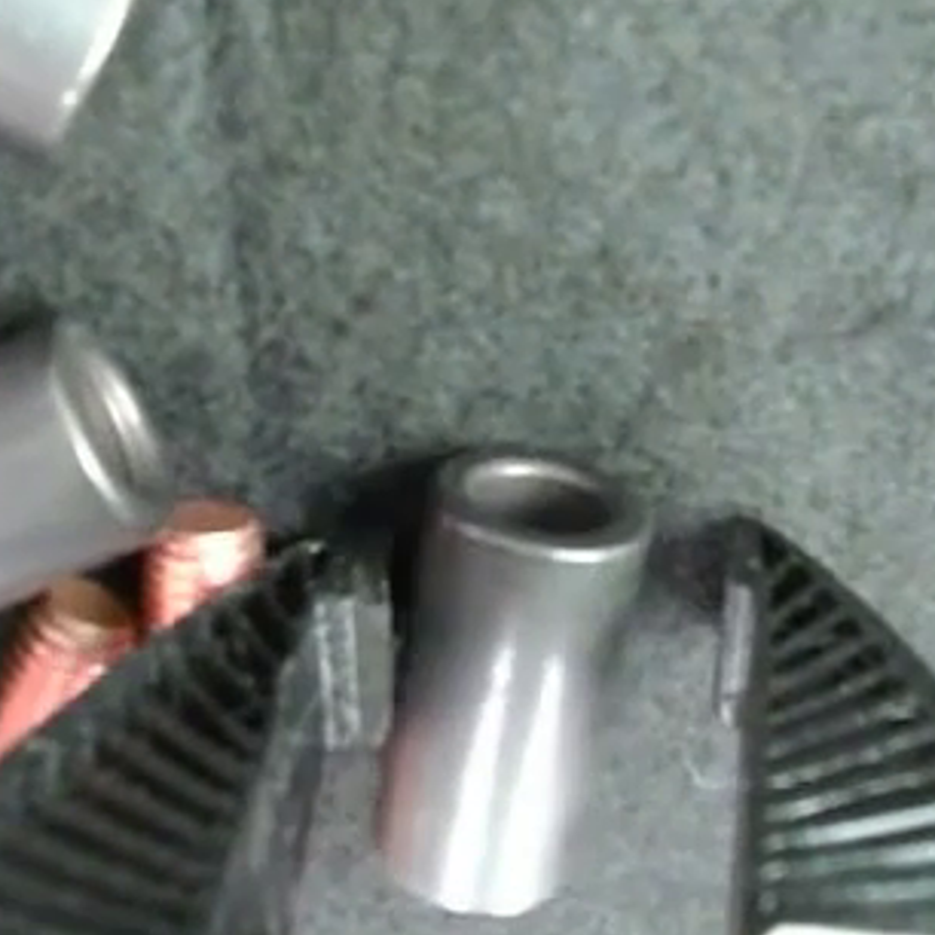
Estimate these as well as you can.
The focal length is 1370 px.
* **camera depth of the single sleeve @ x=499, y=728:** 115 mm
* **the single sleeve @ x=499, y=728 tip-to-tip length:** 41 mm
